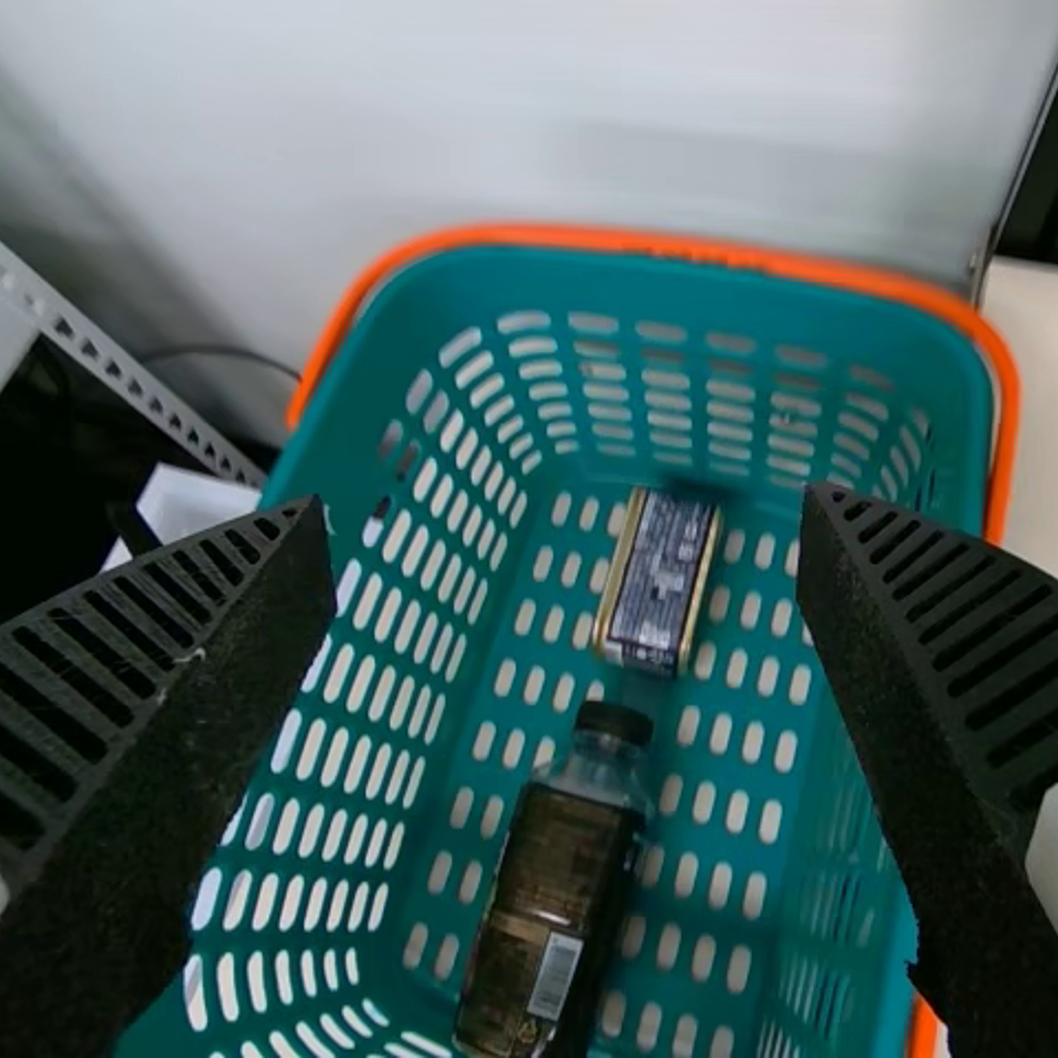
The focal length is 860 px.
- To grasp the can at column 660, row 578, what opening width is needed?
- 5.0cm
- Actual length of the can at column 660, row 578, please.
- 9.8cm
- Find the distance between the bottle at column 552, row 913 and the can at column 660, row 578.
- 17.4cm
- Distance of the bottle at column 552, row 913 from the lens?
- 38.2cm
